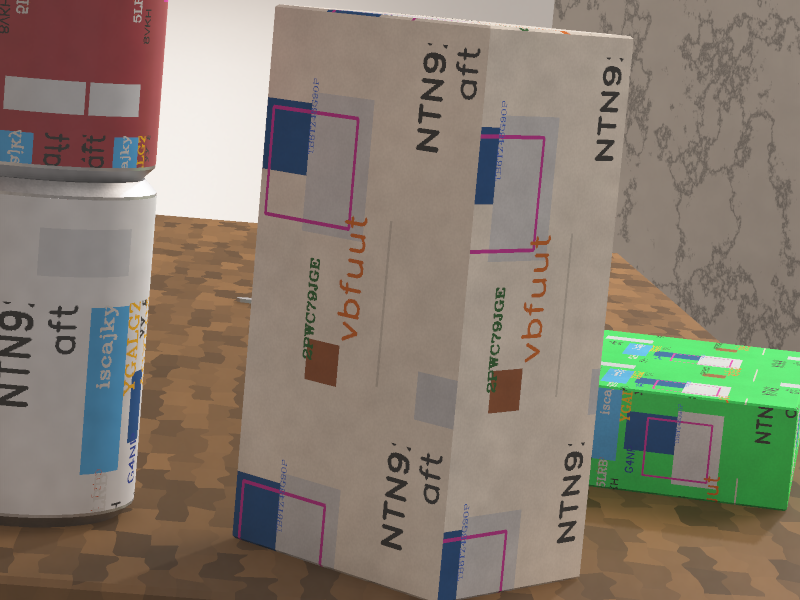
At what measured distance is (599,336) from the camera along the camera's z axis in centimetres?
73.5

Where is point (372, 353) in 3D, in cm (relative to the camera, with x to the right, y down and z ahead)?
(-0.8, 1.6, 71.3)

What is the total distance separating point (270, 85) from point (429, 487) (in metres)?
0.138

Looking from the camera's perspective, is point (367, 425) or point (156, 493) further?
point (156, 493)

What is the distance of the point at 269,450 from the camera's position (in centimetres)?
74.6

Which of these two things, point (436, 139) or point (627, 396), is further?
point (627, 396)

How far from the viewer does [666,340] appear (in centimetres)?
102.2

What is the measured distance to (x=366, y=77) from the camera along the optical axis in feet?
2.333

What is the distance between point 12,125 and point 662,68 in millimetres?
5112

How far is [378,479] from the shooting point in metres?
0.713

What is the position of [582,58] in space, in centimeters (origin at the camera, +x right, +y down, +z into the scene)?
(5.4, -7.2, 70.8)

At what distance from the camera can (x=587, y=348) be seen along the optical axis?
0.731 metres

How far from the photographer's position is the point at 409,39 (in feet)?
2.291

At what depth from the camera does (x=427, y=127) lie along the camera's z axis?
69.5 cm

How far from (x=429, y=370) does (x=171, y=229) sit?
956 mm

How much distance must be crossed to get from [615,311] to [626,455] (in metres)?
0.527

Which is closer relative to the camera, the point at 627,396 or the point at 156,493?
the point at 156,493
